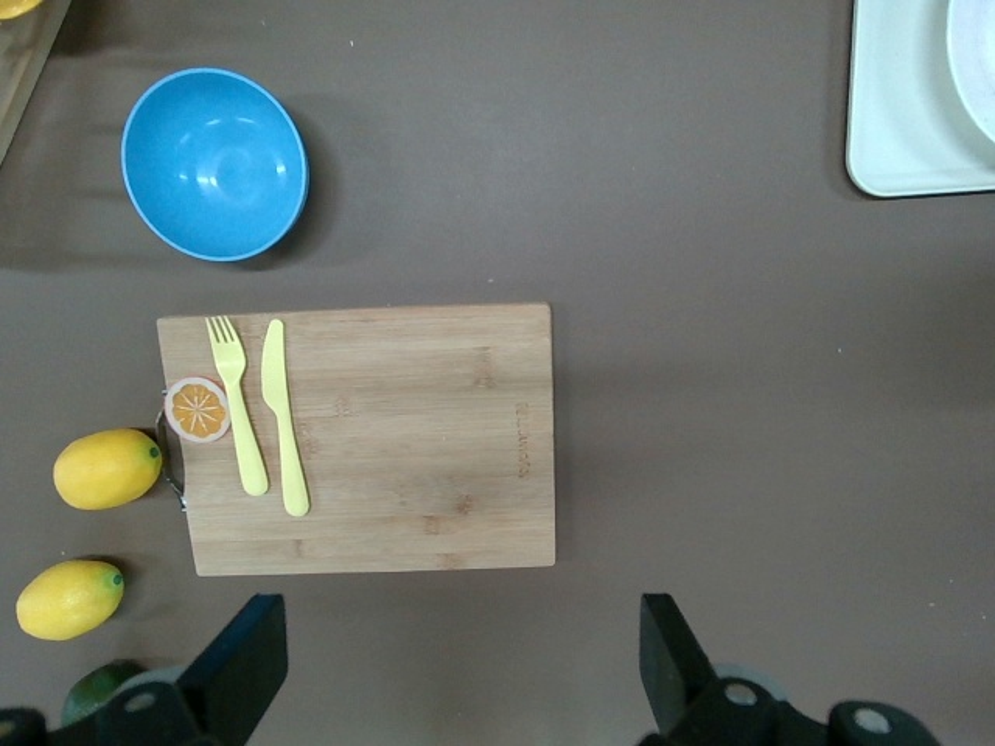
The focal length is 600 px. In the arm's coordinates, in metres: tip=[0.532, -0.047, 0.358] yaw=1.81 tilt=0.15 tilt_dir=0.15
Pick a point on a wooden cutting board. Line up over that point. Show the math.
Wooden cutting board: pixel (423, 404)
Where the gripper would land: (495, 354)
Gap right in the image ~ -0.062 m
Gap up in the image ~ -0.042 m
Image right, in the arm's axes = (cos(yaw), sin(yaw)) = (cos(1.81), sin(1.81)) = (-0.237, 0.972)
Image up, in the arm's axes = (-sin(yaw), cos(yaw)) = (-0.972, -0.237)
Move = gap right * image right + gap up * image up = -0.062 * (-0.237, 0.972) + (-0.042) * (-0.972, -0.237) = (0.056, -0.050) m
New position = tip + move = (0.532, -0.047) + (0.056, -0.050) = (0.588, -0.097) m
Distance to move = sqrt(0.056**2 + (-0.050)**2) = 0.075 m
Lined up to begin with (within 0.02 m)? 0.075 >= 0.02, so no
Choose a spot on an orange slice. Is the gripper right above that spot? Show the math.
Orange slice: pixel (198, 418)
Where the gripper would land: (495, 354)
Gap right in the image ~ -0.255 m
Gap up in the image ~ -0.049 m
Image right, in the arm's axes = (cos(yaw), sin(yaw)) = (cos(1.81), sin(1.81)) = (-0.237, 0.972)
Image up, in the arm's axes = (-sin(yaw), cos(yaw)) = (-0.972, -0.237)
Move = gap right * image right + gap up * image up = -0.255 * (-0.237, 0.972) + (-0.049) * (-0.972, -0.237) = (0.108, -0.236) m
New position = tip + move = (0.532, -0.047) + (0.108, -0.236) = (0.640, -0.283) m
Distance to move = sqrt(0.108**2 + (-0.236)**2) = 0.260 m
Lined up (within 0.02 m)? 0.260 >= 0.02, so no
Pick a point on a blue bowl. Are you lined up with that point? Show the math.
Blue bowl: pixel (212, 148)
Where the gripper would land: (495, 354)
Gap right in the image ~ -0.217 m
Gap up in the image ~ 0.169 m
Image right, in the arm's axes = (cos(yaw), sin(yaw)) = (cos(1.81), sin(1.81)) = (-0.237, 0.972)
Image up, in the arm's axes = (-sin(yaw), cos(yaw)) = (-0.972, -0.237)
Move = gap right * image right + gap up * image up = -0.217 * (-0.237, 0.972) + 0.169 * (-0.972, -0.237) = (-0.113, -0.251) m
New position = tip + move = (0.532, -0.047) + (-0.113, -0.251) = (0.419, -0.298) m
Distance to move = sqrt((-0.113)**2 + (-0.251)**2) = 0.275 m
Lined up (within 0.02 m)? 0.275 >= 0.02, so no
